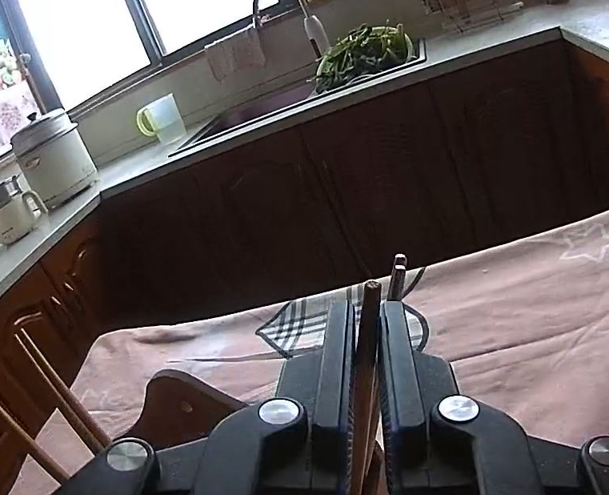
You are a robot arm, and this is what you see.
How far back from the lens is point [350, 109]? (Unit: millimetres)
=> It's 1182 mm away.
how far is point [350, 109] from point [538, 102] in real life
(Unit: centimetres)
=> Roughly 47.0 cm in a straight line.
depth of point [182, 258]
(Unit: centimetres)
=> It's 154.0 cm away.
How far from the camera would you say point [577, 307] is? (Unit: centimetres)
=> Roughly 34.9 cm.
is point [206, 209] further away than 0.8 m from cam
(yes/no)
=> Yes.
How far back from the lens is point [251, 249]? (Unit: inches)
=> Depth: 57.9 in.
